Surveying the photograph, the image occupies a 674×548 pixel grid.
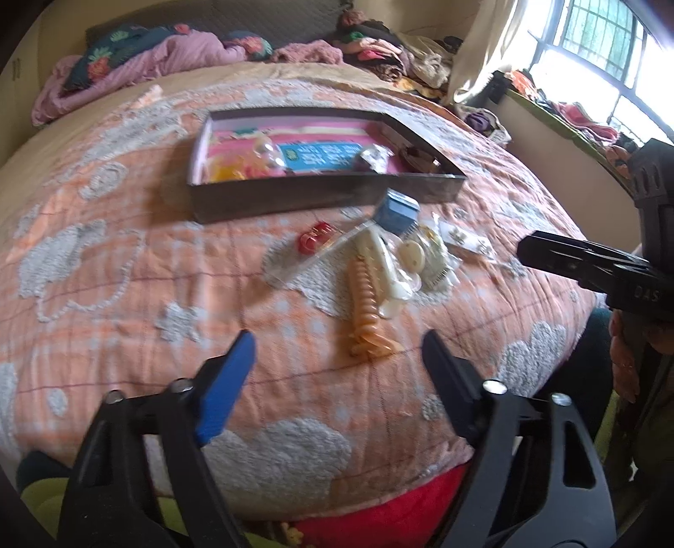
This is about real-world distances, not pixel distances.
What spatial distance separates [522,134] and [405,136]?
1.650 metres

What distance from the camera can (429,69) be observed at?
1.277m

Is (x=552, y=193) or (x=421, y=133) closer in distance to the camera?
(x=421, y=133)

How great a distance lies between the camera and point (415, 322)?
7.36 inches

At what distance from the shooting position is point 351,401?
0.481ft

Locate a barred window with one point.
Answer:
(607, 38)

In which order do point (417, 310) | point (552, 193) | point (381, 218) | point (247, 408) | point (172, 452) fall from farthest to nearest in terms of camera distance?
point (552, 193) → point (381, 218) → point (417, 310) → point (247, 408) → point (172, 452)

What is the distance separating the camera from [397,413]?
149 millimetres

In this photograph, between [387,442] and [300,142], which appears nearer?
[387,442]

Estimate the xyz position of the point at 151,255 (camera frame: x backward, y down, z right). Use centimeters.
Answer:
(-16.8, -1.1, -14.8)

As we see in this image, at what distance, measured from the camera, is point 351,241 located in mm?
210

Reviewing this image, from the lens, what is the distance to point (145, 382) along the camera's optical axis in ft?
0.396

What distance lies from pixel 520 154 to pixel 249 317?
1.932m

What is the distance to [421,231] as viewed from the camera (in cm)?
23.4

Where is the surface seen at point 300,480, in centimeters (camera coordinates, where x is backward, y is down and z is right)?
(-12.0, 13.1, -2.2)

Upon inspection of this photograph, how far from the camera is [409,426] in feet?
0.482

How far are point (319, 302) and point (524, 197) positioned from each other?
444mm

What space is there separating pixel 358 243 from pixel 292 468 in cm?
17.0
